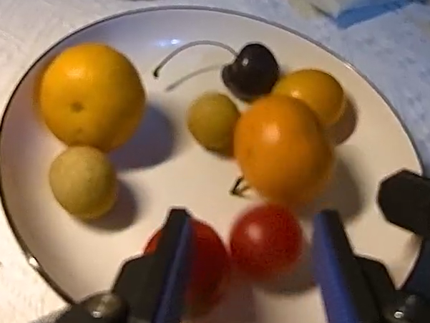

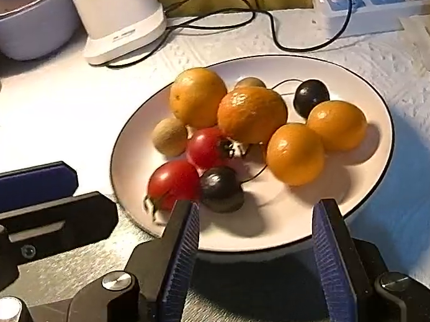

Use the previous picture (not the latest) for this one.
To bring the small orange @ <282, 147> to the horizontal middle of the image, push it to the left.
